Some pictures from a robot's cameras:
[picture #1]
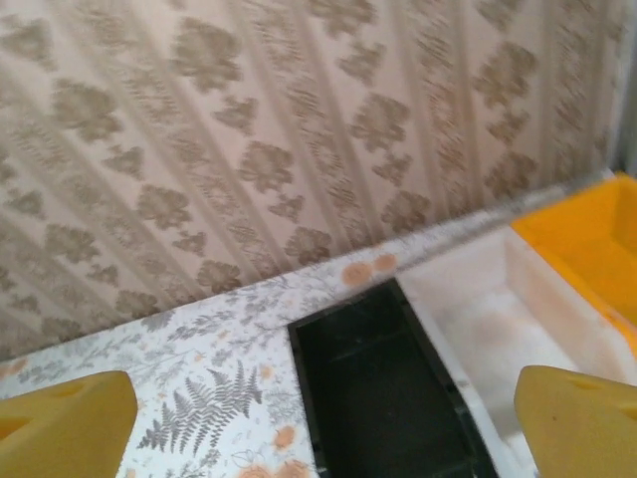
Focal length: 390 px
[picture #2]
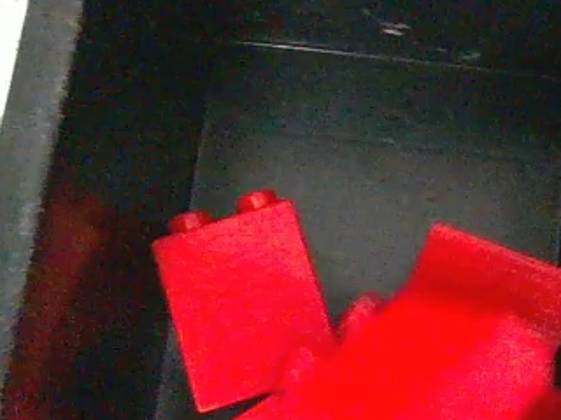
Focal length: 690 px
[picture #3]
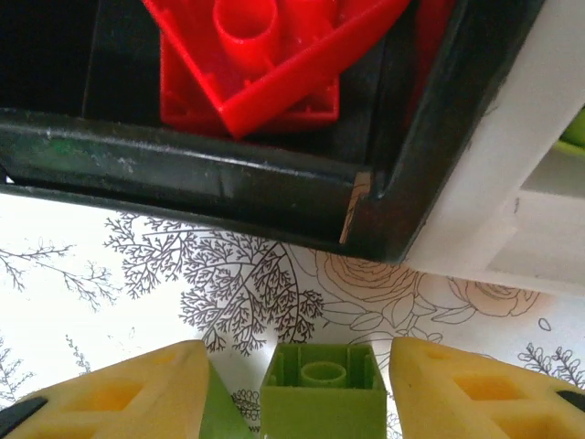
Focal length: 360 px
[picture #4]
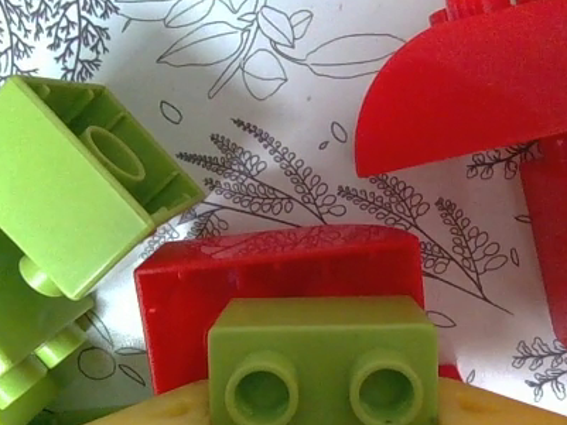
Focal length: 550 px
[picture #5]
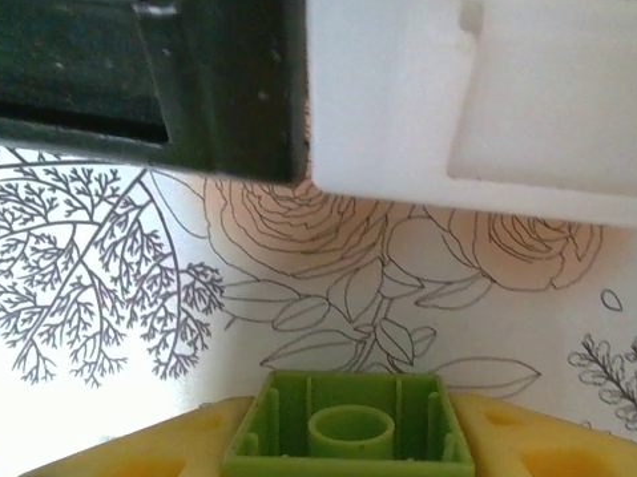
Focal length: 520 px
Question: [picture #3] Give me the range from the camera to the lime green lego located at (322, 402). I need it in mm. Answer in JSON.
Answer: {"estimate_mm": 87}

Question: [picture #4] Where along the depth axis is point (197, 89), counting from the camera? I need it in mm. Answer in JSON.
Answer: {"estimate_mm": 113}

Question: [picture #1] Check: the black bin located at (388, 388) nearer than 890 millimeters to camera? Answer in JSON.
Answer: {"estimate": true}

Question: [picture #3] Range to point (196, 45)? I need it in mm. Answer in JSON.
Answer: {"estimate_mm": 73}

